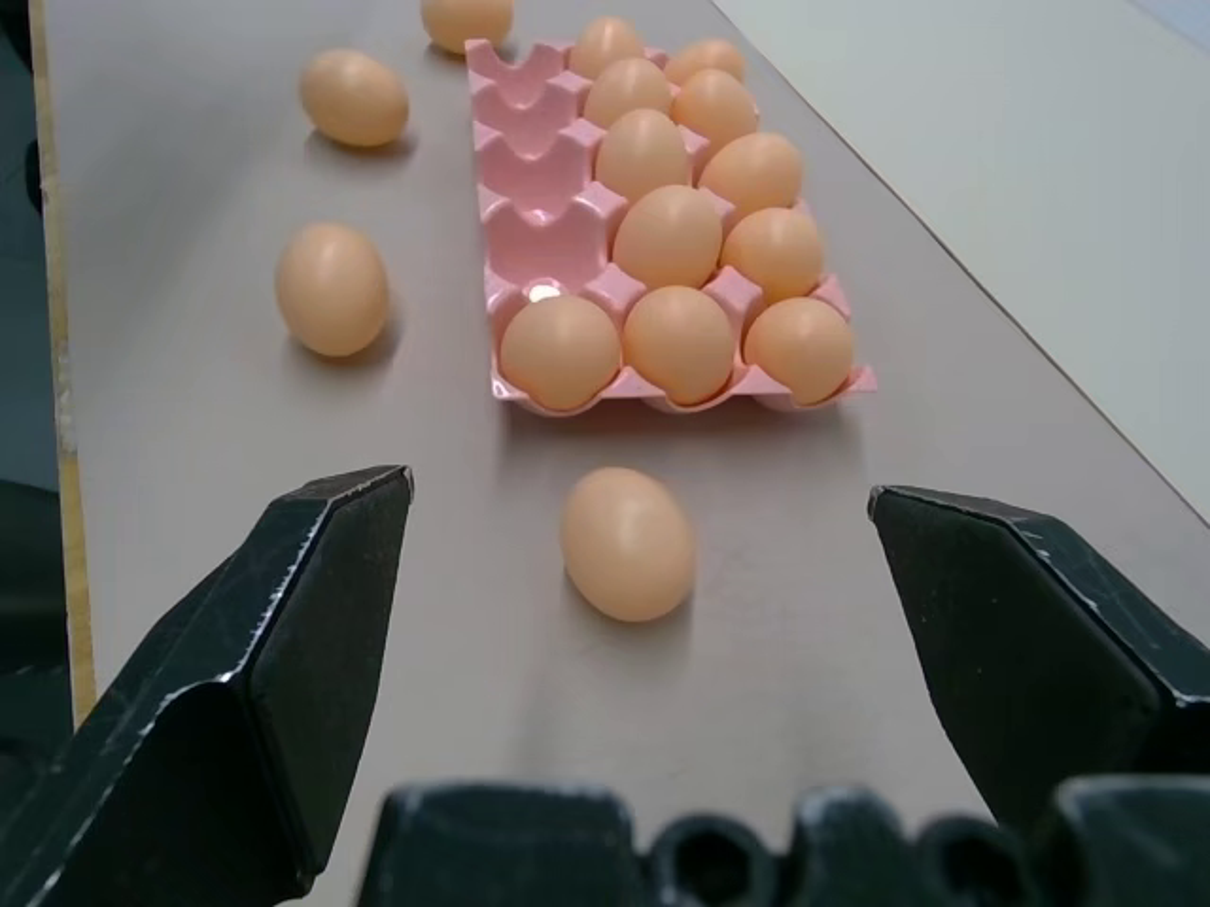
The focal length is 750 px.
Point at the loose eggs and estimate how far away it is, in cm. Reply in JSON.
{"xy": [628, 545], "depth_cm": 20.9}
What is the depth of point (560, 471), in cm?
25.8
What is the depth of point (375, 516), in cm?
8.4
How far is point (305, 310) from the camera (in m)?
0.25
